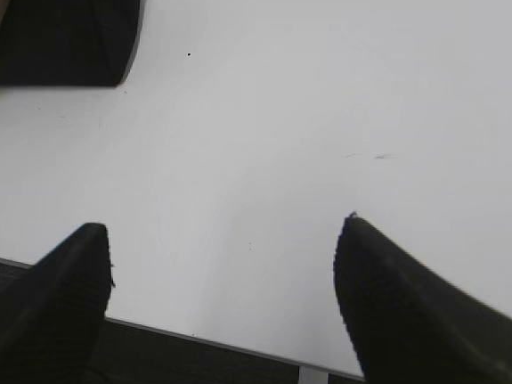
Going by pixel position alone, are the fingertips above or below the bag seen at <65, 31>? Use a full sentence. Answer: The fingertips appear below the bag seen at <65, 31> in the photo.
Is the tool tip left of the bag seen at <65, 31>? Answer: nope
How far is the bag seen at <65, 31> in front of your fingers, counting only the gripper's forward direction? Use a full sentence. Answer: Along the tool axis, the bag seen at <65, 31> sits beyond the tool tip by 0.285 metres.
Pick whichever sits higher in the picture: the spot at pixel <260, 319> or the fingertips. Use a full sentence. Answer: The fingertips are higher in the picture.
